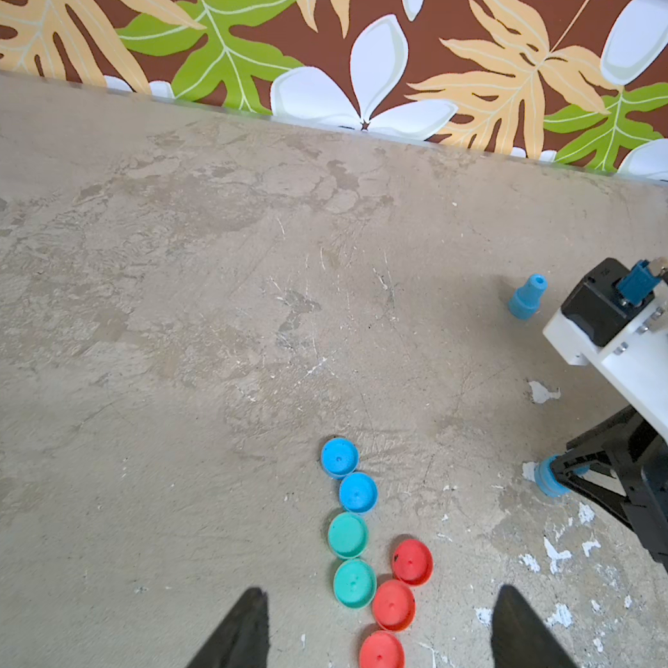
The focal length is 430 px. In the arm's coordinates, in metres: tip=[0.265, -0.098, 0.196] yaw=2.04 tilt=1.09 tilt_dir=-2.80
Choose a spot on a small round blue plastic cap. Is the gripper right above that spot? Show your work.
Small round blue plastic cap: pixel (358, 490)
Going straight down, the gripper lands at: (307, 655)
Gap right in the image ≈ 0.025 m
Gap up in the image ≈ 0.089 m
Image right, in the arm's axes = (cos(yaw), sin(yaw)) = (cos(2.04), sin(2.04)) = (-0.452, 0.892)
Image up, in the arm's axes = (-sin(yaw), cos(yaw)) = (-0.892, -0.452)
Move = gap right * image right + gap up * image up = 0.025 * (-0.452, 0.892) + 0.089 * (-0.892, -0.452) = (-0.091, -0.018) m
New position = tip + move = (0.265, -0.098) + (-0.091, -0.018) = (0.174, -0.116) m
Distance to move = sqrt((-0.091)^2 + (-0.018)^2) = 0.093 m
Lined up (within 0.02 m)? 0.093 >= 0.02, so no
